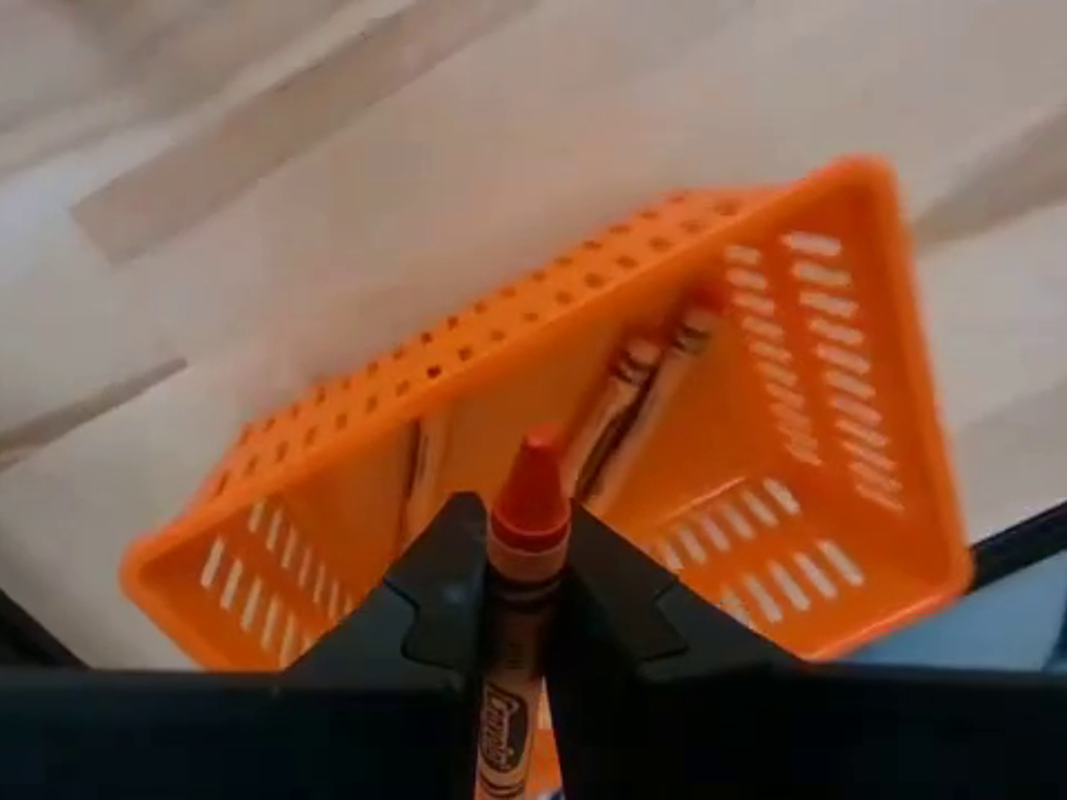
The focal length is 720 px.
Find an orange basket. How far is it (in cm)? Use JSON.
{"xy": [836, 401], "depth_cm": 16.4}
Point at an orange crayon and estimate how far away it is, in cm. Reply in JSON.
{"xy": [519, 587], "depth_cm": 8.0}
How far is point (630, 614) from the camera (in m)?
0.07
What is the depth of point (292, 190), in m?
0.16
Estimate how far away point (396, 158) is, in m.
0.16
